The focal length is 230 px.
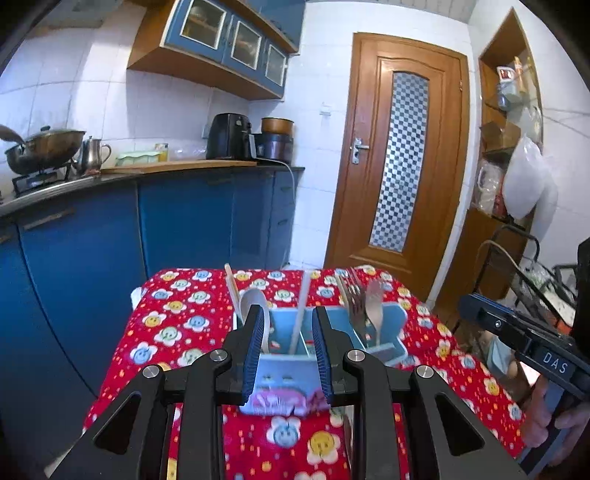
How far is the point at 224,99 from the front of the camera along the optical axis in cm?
127.4

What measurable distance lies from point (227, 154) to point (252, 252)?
56.2 centimetres

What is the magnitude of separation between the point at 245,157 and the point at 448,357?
126.0 centimetres

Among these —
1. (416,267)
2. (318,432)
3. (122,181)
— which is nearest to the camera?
(318,432)

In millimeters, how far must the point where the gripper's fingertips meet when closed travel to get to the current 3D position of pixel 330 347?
49

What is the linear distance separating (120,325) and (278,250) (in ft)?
3.848

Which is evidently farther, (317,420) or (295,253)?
(295,253)

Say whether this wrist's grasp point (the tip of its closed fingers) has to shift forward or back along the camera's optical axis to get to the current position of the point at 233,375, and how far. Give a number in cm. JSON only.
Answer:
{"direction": "back", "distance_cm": 5.7}

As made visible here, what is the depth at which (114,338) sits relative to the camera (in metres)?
0.526

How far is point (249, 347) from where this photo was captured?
9.1 cm

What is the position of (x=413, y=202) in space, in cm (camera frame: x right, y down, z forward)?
(82.5, -33.9, 134.1)

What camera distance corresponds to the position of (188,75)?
0.877m

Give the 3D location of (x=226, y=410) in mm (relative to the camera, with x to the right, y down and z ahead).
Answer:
(-70, 174, 202)

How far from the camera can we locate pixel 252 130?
1.607m

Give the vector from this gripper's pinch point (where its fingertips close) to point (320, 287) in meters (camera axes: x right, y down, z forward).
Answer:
(0.063, 0.036, 0.338)

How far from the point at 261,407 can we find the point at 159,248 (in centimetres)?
63.8

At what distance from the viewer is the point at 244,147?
1157 mm

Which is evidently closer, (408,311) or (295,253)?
(408,311)

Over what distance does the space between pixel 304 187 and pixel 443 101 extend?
121.5cm

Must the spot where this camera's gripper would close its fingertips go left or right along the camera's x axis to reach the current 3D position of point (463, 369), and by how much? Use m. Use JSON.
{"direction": "right", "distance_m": 0.284}

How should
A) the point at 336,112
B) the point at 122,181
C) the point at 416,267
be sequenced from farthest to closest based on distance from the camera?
the point at 416,267
the point at 336,112
the point at 122,181

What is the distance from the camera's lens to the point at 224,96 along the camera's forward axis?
1261 millimetres

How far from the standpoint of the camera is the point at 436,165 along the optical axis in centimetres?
119.1

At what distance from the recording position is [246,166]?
958 millimetres

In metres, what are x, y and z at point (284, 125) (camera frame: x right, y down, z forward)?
(-0.035, -0.843, 1.337)

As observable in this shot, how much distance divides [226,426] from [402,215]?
153.7 centimetres

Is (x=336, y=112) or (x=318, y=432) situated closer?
(x=318, y=432)
